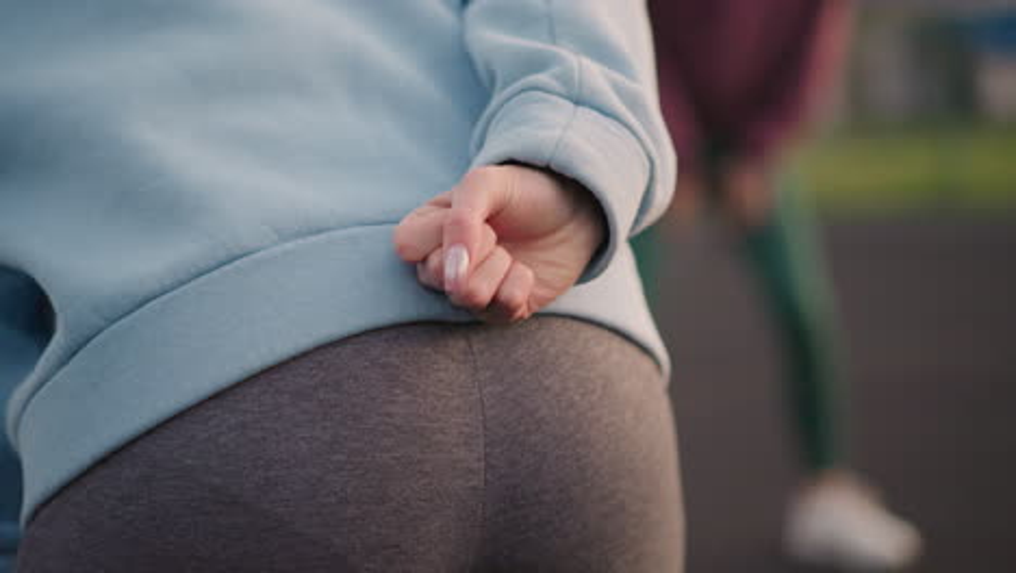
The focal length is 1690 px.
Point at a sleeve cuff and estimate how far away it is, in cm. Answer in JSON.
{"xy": [574, 157], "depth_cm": 90.6}
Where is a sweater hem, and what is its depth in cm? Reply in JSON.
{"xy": [252, 344], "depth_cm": 85.7}
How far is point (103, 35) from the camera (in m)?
0.935
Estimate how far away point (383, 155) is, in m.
0.925
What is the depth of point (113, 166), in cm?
90.3
